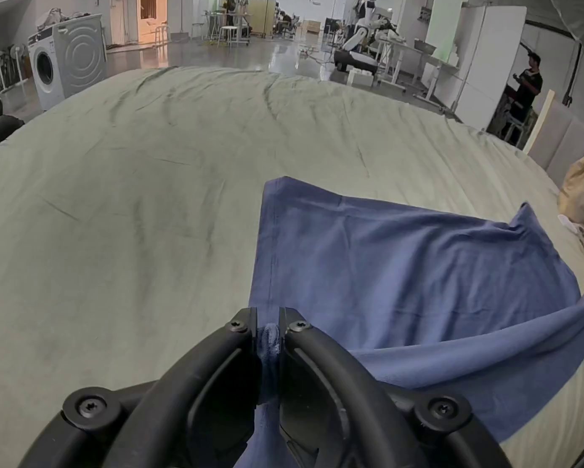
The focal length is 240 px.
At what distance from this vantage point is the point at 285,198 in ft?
0.89

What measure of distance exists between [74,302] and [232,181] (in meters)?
0.23

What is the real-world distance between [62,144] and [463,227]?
0.70 meters

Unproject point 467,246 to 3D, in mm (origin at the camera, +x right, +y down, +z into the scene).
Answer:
(238, 23, 272)

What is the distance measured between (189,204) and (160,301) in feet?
0.39

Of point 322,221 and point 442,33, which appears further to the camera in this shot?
point 442,33

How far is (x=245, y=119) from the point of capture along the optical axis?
41.9 cm

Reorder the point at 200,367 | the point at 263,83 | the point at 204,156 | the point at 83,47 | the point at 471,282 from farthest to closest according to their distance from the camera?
the point at 83,47, the point at 263,83, the point at 204,156, the point at 471,282, the point at 200,367

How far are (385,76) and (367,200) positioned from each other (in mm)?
4201

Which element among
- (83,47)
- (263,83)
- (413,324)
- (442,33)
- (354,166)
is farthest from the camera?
(442,33)

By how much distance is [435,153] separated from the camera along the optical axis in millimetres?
478

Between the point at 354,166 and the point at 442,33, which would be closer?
the point at 354,166

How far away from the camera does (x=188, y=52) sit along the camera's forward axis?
3.27 metres

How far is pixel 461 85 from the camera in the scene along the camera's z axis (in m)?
2.38

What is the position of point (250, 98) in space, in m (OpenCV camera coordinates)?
(-0.095, -0.322, 0.502)

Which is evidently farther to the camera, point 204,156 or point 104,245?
point 204,156

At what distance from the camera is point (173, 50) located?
3411 millimetres

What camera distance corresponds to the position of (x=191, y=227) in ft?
0.78

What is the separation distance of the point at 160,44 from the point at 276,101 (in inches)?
245.44

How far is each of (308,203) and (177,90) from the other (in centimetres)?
51.0

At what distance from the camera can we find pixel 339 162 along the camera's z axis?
0.37 metres

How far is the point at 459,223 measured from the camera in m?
0.29

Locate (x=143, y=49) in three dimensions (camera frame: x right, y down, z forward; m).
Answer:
(-3.243, -4.037, 3.511)
